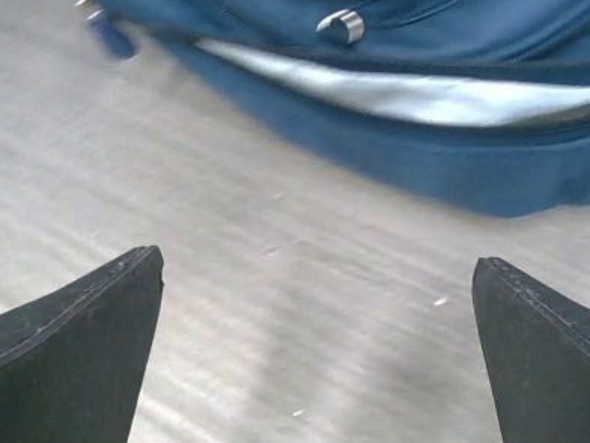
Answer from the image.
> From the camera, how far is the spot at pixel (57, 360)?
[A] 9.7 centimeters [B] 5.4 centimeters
A
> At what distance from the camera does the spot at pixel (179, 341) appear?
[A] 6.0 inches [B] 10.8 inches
B
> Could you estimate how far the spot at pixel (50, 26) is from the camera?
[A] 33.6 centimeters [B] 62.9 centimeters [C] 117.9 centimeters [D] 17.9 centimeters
A
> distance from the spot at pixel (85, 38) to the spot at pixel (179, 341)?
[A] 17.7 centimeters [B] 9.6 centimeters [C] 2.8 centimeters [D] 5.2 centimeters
A
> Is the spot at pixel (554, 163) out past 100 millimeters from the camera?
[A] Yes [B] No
A
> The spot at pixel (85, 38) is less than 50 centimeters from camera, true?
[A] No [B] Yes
B
